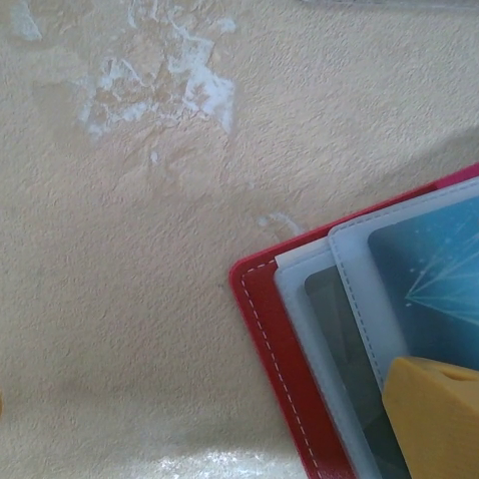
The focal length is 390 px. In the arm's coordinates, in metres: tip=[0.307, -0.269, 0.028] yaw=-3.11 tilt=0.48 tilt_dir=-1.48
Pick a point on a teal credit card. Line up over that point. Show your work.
Teal credit card: pixel (445, 263)
Going straight down, the gripper lands at: (188, 363)
Offset right in the picture ≈ 0.060 m
Offset up in the picture ≈ 0.028 m
Picture right, in the arm's axes = (cos(yaw), sin(yaw)) = (cos(-3.11), sin(-3.11)) = (-1.000, -0.032)
Picture up, in the arm's axes = (-sin(yaw), cos(yaw)) = (0.032, -1.000)
Move = offset right × picture right + offset up × picture up = 0.060 × (-1.000, -0.032) + 0.028 × (0.032, -1.000) = (-0.059, -0.030) m
Goal = tip + move = (0.307, -0.269) + (-0.059, -0.030) = (0.248, -0.299) m
Distance to move = √((-0.059)² + (-0.030)²) = 0.066 m
Lined up before the move (within 0.02 m)? 0.066 ≥ 0.02, so no
